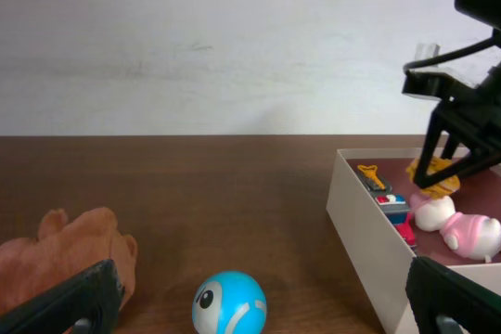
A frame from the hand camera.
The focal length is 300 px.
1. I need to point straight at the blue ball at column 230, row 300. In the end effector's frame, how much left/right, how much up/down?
left: 0.026 m; down: 0.111 m
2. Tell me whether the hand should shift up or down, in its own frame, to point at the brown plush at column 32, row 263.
down
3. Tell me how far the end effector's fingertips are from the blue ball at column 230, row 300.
0.142 m
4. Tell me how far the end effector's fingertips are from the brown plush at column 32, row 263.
0.219 m
